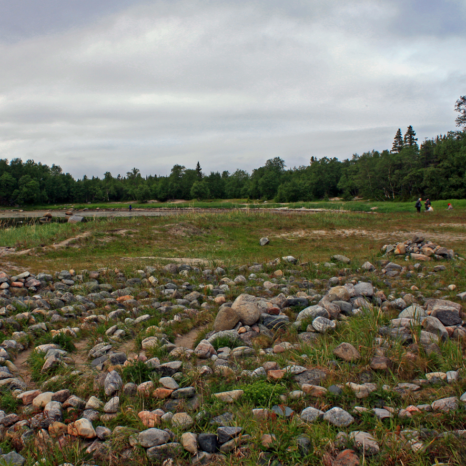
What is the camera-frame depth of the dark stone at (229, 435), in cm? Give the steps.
Opposite edges: (217, 440), (241, 427)
Real size across the view ≈ 27.5 cm
Size in the image = sqrt((241 - 217)^2 + (440 - 427)^2) = 27 px
Focal length ≈ 420 px
Depth = focal length * real size / size in the image = 420 * 27.5 / 27 = 427.8 cm
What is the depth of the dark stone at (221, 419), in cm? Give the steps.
Opposite edges: (210, 420), (234, 420)
Real size across the view ≈ 25.7 cm
Size in the image = 234 - 210 = 24 px
Depth = focal length * real size / size in the image = 420 * 25.7 / 24 = 449.8 cm
